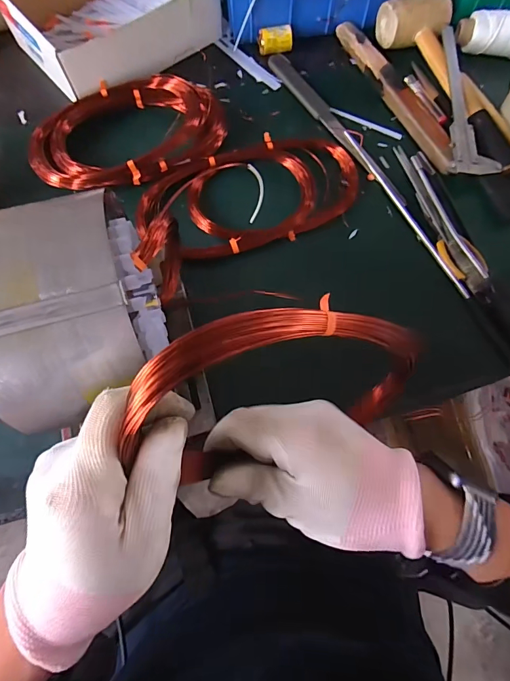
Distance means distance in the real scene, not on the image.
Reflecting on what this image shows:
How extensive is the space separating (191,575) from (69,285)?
1.115 ft

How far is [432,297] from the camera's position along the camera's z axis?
0.430 meters

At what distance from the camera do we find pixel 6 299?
20.1 centimetres

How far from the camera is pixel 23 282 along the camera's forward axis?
0.202 m

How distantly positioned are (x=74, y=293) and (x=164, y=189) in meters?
0.282

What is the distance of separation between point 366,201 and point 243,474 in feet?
1.200

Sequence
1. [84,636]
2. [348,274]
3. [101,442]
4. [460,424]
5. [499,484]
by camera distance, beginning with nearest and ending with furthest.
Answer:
[101,442] → [84,636] → [348,274] → [499,484] → [460,424]

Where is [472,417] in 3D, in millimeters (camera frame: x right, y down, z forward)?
(385, 135, 665)

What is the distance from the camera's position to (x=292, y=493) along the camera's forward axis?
0.718 feet

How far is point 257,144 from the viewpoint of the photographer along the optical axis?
0.481 m

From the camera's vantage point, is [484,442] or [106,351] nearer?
[106,351]

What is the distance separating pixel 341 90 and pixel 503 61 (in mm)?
246

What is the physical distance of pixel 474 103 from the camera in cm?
47.1

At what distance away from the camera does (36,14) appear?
0.520 m

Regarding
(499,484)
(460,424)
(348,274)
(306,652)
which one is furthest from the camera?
(460,424)

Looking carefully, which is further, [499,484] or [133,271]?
[499,484]

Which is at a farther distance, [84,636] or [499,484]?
[499,484]

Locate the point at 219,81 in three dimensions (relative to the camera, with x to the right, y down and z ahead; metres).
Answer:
(-0.049, -0.362, 0.516)

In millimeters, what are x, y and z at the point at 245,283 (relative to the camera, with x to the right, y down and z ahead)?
(-11, -66, 432)

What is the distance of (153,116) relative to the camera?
1.681 ft

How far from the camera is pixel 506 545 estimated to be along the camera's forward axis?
23.5 cm

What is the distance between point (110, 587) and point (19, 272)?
0.163 m

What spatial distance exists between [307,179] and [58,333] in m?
0.339
